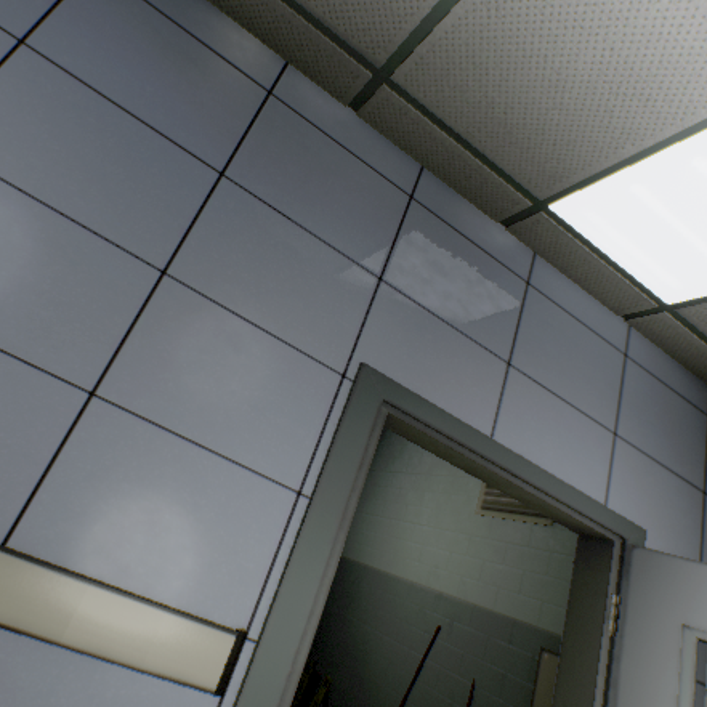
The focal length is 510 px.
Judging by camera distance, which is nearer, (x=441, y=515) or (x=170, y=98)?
(x=170, y=98)

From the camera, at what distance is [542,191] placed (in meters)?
2.46

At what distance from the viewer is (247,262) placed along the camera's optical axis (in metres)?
1.97

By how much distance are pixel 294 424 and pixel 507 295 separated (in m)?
1.37

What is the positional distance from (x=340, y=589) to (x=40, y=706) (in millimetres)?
4628

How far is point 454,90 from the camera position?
211 cm

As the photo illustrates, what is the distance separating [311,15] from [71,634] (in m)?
2.33

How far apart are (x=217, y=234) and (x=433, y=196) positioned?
3.82 ft

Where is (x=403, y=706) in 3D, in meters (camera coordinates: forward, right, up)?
(4.14, 0.35, -2.65)

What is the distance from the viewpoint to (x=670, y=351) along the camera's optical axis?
130 inches

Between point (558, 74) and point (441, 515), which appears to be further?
point (441, 515)

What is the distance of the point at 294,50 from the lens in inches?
84.9

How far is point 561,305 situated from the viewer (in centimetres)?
291

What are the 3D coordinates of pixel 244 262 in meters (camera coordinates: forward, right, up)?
(1.96, -0.43, 0.36)

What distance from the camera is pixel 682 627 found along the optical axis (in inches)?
96.1

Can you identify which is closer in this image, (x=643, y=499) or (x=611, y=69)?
(x=611, y=69)

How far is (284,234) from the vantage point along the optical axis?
2073mm

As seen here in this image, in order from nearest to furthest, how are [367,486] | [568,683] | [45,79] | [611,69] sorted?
[45,79], [611,69], [568,683], [367,486]

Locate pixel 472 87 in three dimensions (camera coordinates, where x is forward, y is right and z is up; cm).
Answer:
(207, 48, 110)

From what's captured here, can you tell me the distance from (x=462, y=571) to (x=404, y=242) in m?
3.20

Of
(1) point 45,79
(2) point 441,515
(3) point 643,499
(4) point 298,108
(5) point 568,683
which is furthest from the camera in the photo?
(2) point 441,515

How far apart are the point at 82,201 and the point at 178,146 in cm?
44

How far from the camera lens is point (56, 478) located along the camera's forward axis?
1.53 metres
